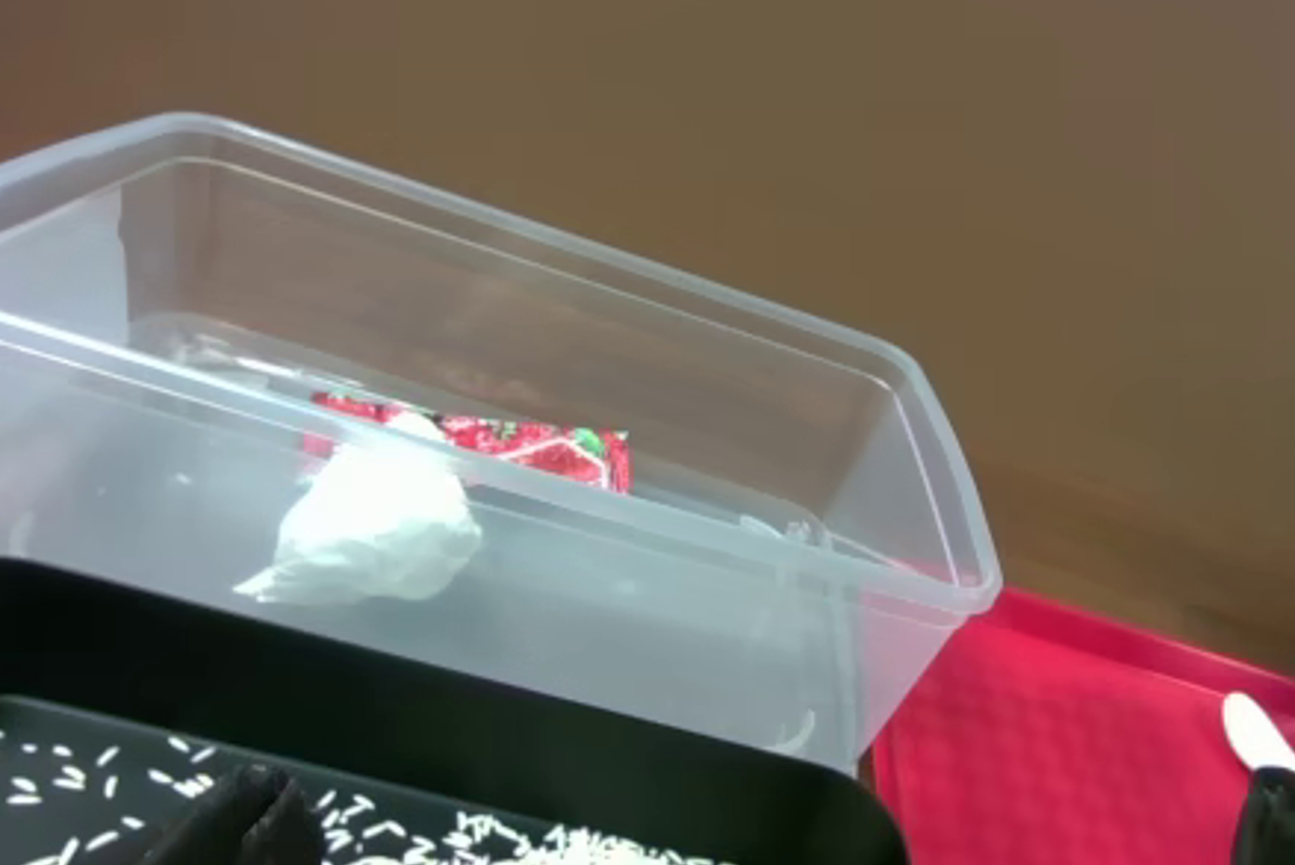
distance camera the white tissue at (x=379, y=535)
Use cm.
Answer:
Roughly 25.7 cm from the viewpoint.
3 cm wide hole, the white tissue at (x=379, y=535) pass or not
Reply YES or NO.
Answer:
NO
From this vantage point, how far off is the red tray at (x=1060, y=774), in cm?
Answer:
38.5 cm or so.
